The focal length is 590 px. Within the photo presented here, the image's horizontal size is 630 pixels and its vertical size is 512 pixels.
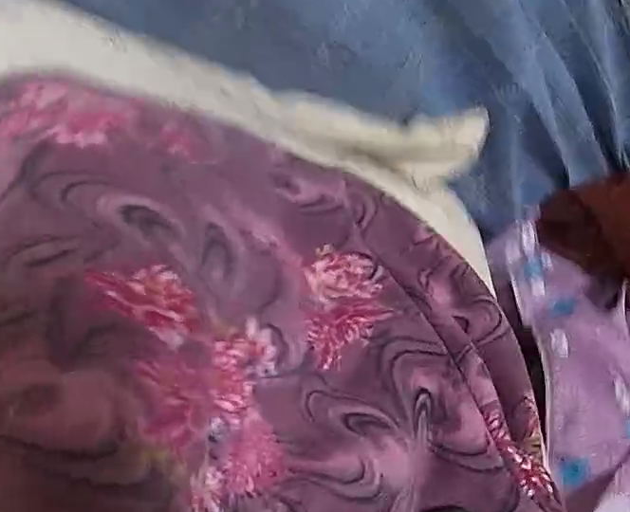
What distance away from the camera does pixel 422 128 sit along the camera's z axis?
0.45 metres

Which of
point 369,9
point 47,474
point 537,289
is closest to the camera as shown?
point 47,474

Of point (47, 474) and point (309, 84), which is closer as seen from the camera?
point (47, 474)

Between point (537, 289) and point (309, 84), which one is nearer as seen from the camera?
point (309, 84)

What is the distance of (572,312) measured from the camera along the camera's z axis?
21.02 inches

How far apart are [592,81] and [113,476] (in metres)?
0.62

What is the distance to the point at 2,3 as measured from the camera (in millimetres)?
264

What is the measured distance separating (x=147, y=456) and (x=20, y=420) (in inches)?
0.90

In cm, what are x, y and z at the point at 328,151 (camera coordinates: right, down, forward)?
(1.2, -7.5, 41.5)

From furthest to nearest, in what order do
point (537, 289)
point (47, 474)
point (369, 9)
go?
point (537, 289) > point (369, 9) > point (47, 474)

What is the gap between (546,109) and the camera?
1.735 feet

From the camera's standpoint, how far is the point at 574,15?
0.49 meters

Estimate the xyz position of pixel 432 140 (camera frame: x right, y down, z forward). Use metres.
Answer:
(0.095, -0.092, 0.450)

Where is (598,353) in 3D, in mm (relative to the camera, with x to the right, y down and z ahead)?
(273, 72, 503)

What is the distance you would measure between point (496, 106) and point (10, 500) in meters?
0.49

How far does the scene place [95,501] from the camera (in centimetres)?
8.0

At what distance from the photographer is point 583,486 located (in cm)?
42.3

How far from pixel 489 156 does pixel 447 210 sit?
3.09 inches

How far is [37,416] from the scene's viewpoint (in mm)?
87

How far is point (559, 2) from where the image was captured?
469 mm

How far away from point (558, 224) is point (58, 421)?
62.7 cm

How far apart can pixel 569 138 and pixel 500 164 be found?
11.4cm
